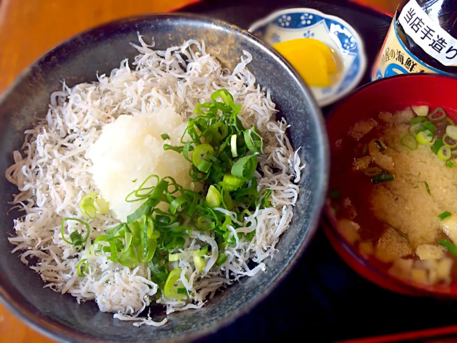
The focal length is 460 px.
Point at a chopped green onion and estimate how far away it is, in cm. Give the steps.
Pixel: (75, 234)
Edges: (64, 217), (82, 244)
Apparent size = sqrt((82 - 64)^2 + (244 - 217)^2) = 32 px
True size ≈ 1.6 cm
Depth = focal length * true size / apparent size = 460 * 1.6 / 32 = 23.0 cm
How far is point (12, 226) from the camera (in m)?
0.24
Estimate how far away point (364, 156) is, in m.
0.26
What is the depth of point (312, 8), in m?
0.33
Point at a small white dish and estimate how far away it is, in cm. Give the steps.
Pixel: (324, 34)
Edges: (273, 12), (362, 76)
Apparent size = sqrt((362 - 273)^2 + (76 - 12)^2) = 110 px
True size ≈ 7.6 cm
Depth = focal length * true size / apparent size = 460 * 7.6 / 110 = 31.8 cm
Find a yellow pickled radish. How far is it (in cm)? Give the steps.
Pixel: (309, 59)
Edges: (282, 41), (331, 82)
Apparent size = sqrt((331 - 282)^2 + (82 - 41)^2) = 64 px
True size ≈ 4.2 cm
Depth = focal length * true size / apparent size = 460 * 4.2 / 64 = 30.2 cm
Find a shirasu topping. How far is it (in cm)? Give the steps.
Pixel: (70, 179)
Edges: (13, 250), (272, 107)
Apparent size = sqrt((272 - 13)^2 + (250 - 107)^2) = 296 px
True size ≈ 15.7 cm
Depth = focal length * true size / apparent size = 460 * 15.7 / 296 = 24.4 cm
